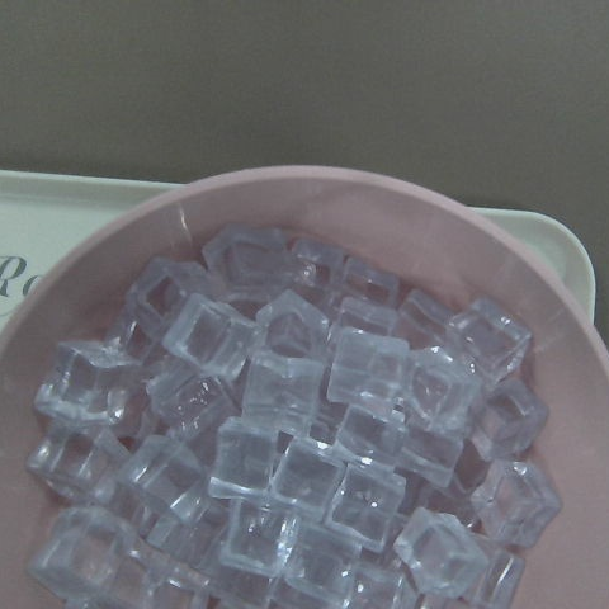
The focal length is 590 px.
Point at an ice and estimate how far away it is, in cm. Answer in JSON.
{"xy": [443, 557], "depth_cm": 20.7}
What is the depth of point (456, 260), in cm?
19.9
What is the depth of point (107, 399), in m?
0.19
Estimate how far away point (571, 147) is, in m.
0.27
